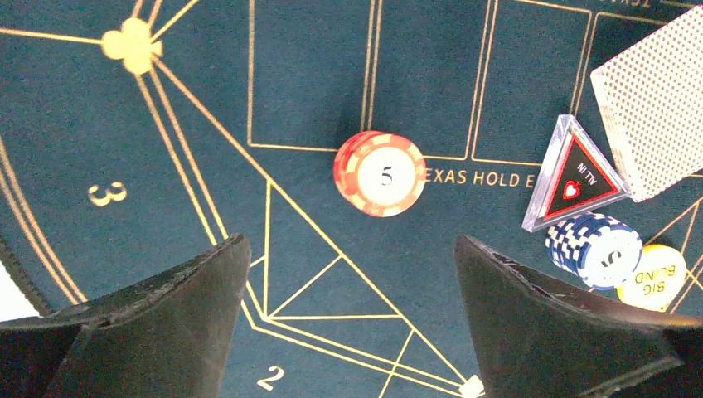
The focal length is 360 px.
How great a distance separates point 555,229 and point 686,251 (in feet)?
0.382

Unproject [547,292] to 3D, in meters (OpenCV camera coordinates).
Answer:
(0.046, 0.022, 0.085)

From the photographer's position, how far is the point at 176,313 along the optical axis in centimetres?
8.9

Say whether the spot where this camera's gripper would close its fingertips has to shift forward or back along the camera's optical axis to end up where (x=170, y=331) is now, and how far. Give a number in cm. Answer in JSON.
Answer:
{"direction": "back", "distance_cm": 6.3}

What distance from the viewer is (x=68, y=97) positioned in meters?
0.167

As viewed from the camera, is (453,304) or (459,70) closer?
(459,70)

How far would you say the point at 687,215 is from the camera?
0.809 ft

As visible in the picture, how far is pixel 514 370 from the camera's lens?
94 mm

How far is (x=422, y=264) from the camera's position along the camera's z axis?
8.70 inches

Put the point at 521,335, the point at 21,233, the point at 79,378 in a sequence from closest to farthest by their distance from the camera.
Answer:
the point at 79,378
the point at 521,335
the point at 21,233

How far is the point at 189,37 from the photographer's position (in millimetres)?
169

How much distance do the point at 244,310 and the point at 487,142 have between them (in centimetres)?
17.3

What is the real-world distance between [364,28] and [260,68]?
0.057 m

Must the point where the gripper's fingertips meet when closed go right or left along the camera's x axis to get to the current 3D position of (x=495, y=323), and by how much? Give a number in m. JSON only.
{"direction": "right", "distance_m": 0.045}

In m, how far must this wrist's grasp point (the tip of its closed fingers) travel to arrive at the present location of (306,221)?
0.058

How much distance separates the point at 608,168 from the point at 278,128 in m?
0.198

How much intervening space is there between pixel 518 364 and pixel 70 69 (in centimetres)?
21.5

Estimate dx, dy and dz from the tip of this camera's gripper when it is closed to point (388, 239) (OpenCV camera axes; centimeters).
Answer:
(2.3, 0.6, 6.3)

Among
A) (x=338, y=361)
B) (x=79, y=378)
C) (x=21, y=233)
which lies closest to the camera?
(x=79, y=378)

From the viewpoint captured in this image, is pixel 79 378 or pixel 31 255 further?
pixel 31 255

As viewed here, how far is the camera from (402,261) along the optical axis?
218 millimetres

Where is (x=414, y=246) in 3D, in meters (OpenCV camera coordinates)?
(0.036, 0.028, 0.217)

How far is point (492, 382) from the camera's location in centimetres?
10.9

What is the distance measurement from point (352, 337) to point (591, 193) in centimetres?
17.3

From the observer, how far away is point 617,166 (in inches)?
8.89

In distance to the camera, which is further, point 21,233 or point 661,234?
point 661,234

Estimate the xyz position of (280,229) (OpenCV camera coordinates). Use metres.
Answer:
(-0.041, 0.017, 0.200)
